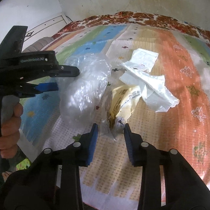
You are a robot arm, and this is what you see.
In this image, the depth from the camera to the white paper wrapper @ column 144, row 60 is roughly 21 centimetres.
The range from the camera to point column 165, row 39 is 30 centimetres.
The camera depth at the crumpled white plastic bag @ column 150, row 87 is 15 centimetres.
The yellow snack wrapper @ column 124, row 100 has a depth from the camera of 11 centimetres.
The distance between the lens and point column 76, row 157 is 6 centimetres.
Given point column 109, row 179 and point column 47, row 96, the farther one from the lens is point column 47, row 96.
